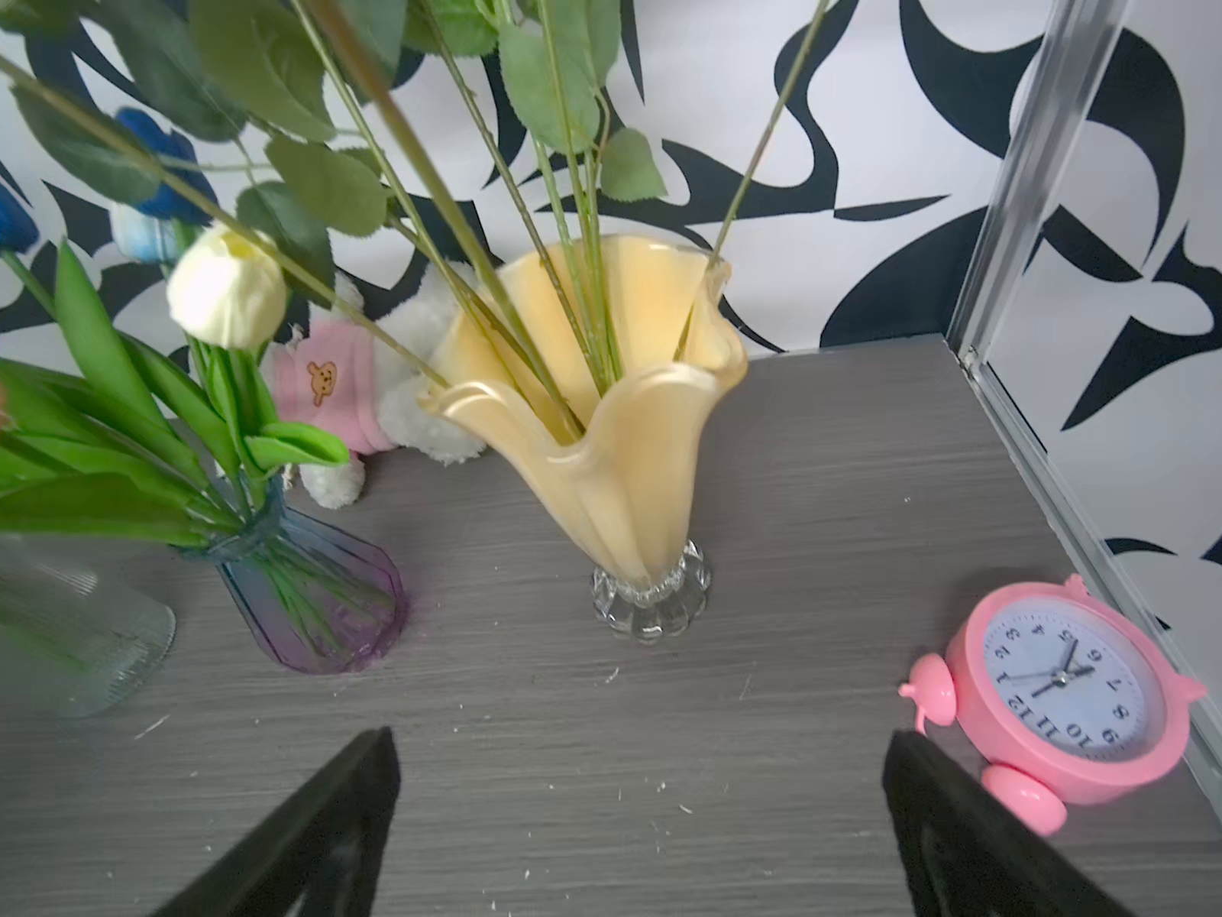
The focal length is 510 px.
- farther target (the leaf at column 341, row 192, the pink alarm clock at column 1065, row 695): the pink alarm clock
